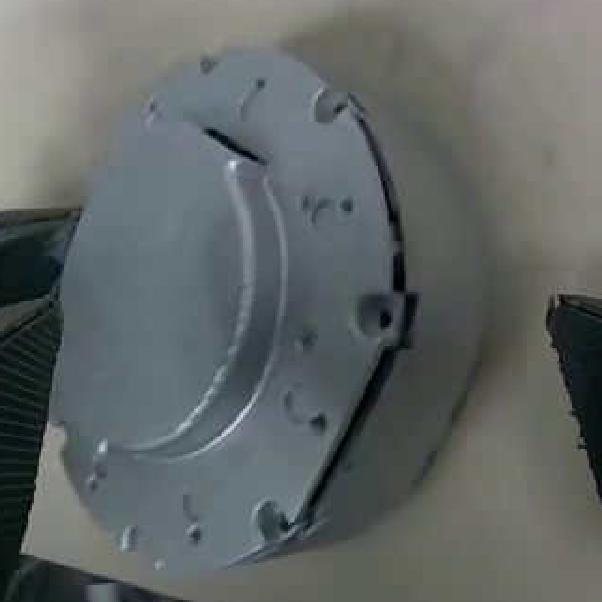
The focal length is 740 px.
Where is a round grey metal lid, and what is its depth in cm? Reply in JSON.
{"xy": [234, 301], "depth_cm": 11.4}
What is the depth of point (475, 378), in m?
0.125
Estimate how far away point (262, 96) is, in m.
0.125
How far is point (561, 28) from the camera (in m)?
0.125
